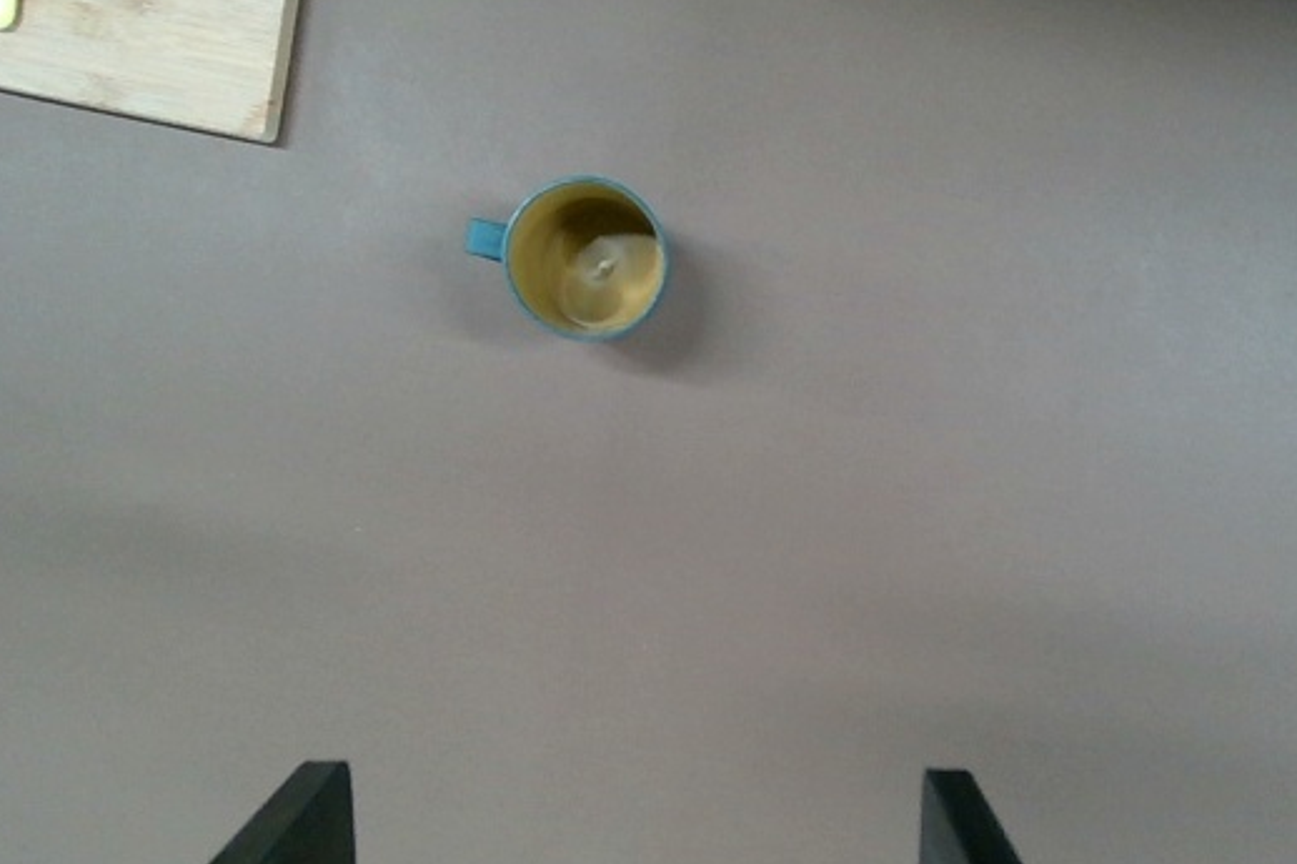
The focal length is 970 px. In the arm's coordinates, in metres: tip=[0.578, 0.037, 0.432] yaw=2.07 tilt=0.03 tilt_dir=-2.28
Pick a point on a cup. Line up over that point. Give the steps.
Cup: pixel (584, 251)
Going straight down, the gripper lands at: (693, 473)
Gap right in the picture ≈ -0.063 m
Gap up in the picture ≈ 0.133 m
Picture right, in the arm's axes = (cos(yaw), sin(yaw)) = (cos(2.07), sin(2.07)) = (-0.479, 0.878)
Picture up, in the arm's axes = (-sin(yaw), cos(yaw)) = (-0.878, -0.479)
Move = gap right × picture right + gap up × picture up = -0.063 × (-0.479, 0.878) + 0.133 × (-0.878, -0.479) = (-0.087, -0.119) m
Goal = tip + move = (0.578, 0.037) + (-0.087, -0.119) = (0.491, -0.082) m
Distance to move = √((-0.087)² + (-0.119)²) = 0.147 m
Lined up before moving (within 0.02 m)? 0.147 ≥ 0.02, so no
